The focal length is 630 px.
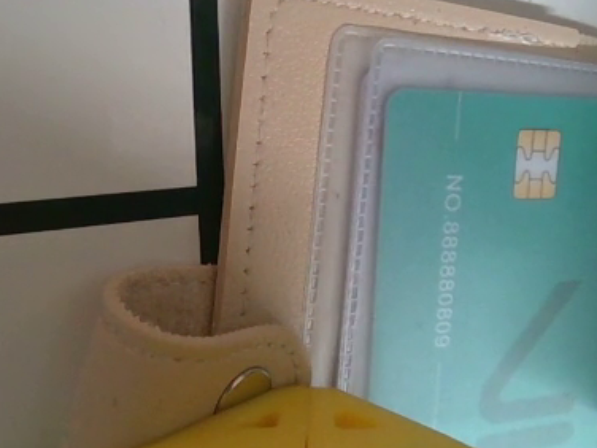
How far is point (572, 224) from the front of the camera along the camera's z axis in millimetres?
105

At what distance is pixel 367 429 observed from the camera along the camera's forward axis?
79 millimetres

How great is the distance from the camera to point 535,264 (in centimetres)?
10.3

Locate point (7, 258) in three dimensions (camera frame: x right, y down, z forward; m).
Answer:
(-0.036, 0.004, 0.077)

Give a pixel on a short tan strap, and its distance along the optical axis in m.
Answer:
[167,351], 0.077 m

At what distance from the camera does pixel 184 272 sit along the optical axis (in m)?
0.085

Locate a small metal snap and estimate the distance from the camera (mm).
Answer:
(246, 386), 83 mm

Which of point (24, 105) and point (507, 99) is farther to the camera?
point (507, 99)

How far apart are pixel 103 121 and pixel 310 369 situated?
0.044 metres

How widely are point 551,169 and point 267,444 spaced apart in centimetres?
6.2

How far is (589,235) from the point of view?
0.107 metres

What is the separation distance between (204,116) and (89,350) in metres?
0.034

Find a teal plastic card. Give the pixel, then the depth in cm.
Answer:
(508,281), 10.1 cm

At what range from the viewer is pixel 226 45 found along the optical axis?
0.275 ft

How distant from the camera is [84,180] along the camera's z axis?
79 millimetres

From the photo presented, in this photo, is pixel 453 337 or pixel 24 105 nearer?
pixel 24 105

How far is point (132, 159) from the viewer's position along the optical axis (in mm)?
81

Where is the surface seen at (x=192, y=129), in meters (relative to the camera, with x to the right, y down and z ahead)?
(-0.014, -0.013, 0.084)
